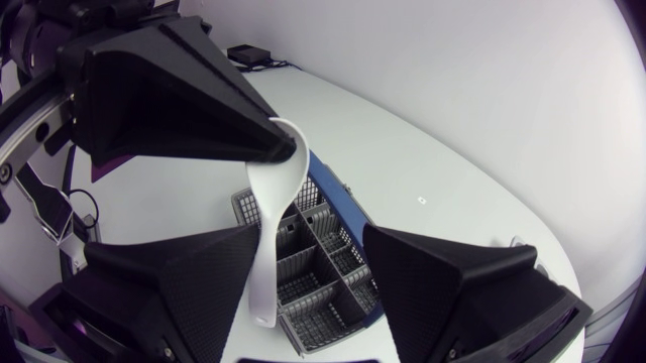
> Calculate the distance from the white spoon at (273,202) to pixel (232,201).
A) 21.3 centimeters
B) 13.7 centimeters
A
> how far away is pixel (195,349) from pixel (405,124)
A) 73.0 centimeters
B) 25.3 centimeters
C) 43.0 centimeters
D) 14.9 centimeters
A
> Estimate the true distance between pixel (386,214) and pixel (254,147).
A) 18.8 centimeters
B) 8.9 centimeters
C) 39.5 centimeters
D) 83.0 centimeters
C
> Depth reading at pixel (386,214)?
A) 43.1 centimeters
B) 22.6 centimeters
C) 11.9 centimeters
D) 82.1 centimeters
A
> Using depth, how far is pixel (361,141) from pixel (133,170)?
A) 60.9 centimeters
B) 145.5 centimeters
C) 94.1 centimeters
D) 39.4 centimeters
A
> Would you say pixel (361,141) is behind the white spoon at (273,202), depth-wise, from the camera's view?
A) Yes
B) No
A
